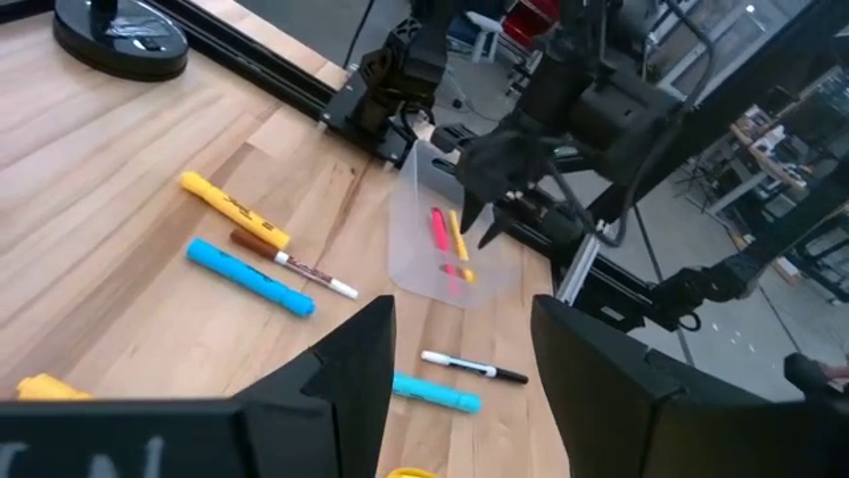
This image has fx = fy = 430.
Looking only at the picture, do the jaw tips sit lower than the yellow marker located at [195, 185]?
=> yes
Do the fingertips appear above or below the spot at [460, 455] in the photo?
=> above
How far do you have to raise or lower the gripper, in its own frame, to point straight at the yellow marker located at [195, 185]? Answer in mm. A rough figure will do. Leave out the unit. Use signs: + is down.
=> 34
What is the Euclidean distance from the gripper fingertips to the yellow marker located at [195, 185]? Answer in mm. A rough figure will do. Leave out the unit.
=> 394
